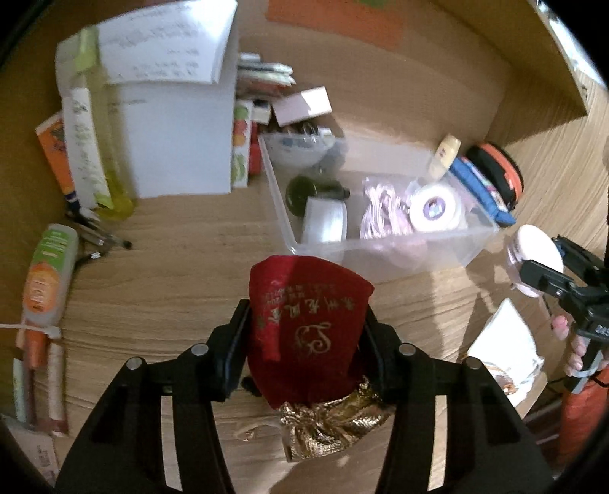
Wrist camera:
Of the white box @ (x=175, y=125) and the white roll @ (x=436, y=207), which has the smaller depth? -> The white box is in front.
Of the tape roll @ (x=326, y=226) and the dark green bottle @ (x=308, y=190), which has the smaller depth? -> The tape roll is in front.
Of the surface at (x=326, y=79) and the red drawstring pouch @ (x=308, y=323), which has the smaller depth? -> The red drawstring pouch @ (x=308, y=323) is in front.
